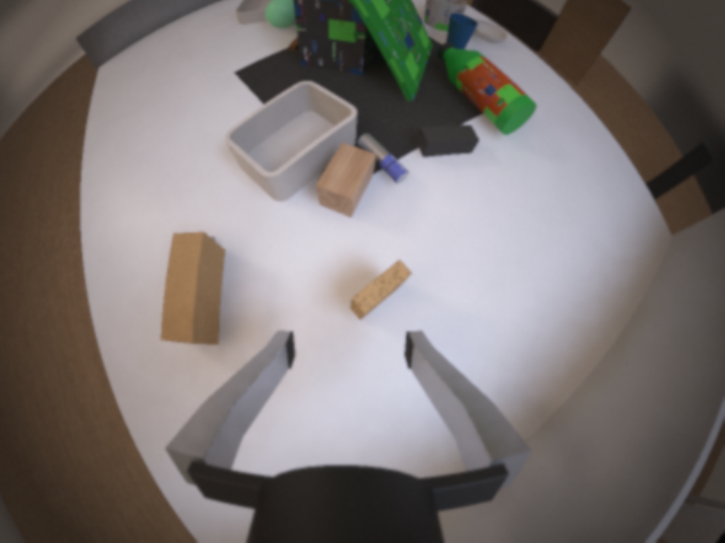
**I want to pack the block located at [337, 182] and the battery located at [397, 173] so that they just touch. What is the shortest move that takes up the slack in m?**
0.01 metres

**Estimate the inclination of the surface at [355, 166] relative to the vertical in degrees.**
90°

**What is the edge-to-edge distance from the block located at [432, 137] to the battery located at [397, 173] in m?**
0.04 metres

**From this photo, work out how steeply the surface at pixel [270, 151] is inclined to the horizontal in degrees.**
0°

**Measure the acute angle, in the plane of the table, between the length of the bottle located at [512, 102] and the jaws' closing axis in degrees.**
60°

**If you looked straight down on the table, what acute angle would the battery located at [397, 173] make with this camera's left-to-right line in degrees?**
51°

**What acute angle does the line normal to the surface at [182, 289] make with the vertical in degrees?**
0°

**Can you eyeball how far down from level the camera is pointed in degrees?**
75°

